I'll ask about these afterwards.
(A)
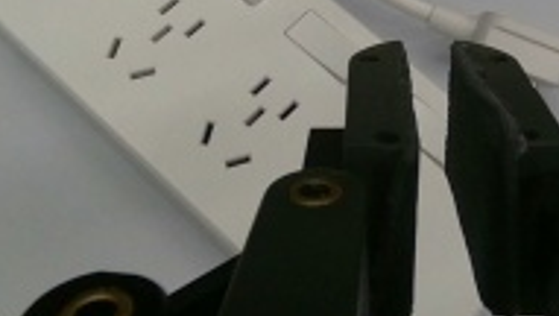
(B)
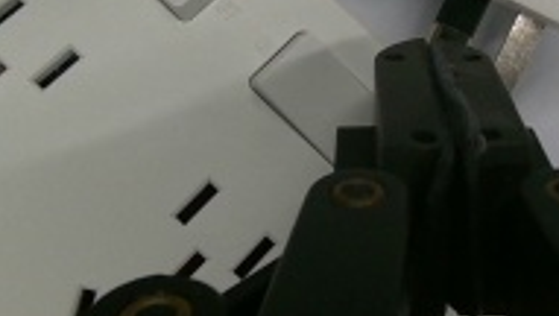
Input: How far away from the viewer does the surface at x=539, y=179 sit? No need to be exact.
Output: 3 inches.
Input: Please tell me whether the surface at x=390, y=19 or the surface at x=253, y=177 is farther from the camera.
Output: The surface at x=390, y=19.
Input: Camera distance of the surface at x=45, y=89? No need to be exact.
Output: 4 inches.
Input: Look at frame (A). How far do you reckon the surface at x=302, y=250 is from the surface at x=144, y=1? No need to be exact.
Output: 7 inches.
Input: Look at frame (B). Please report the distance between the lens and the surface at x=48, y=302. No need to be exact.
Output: 4 inches.
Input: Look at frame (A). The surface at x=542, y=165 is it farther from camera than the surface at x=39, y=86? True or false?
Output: False.
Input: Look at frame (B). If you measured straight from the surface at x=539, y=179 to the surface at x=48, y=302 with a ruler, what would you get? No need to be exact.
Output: 3 inches.
